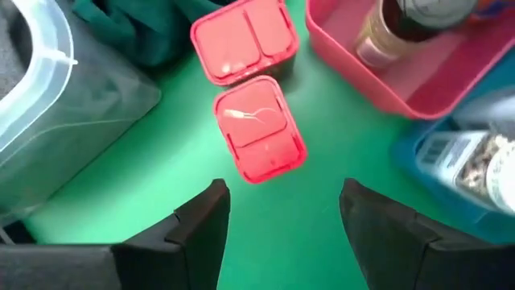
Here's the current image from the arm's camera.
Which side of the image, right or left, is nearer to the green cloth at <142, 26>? Left
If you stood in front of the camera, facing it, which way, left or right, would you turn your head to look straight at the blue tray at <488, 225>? Left
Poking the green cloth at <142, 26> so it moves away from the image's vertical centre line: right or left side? Right
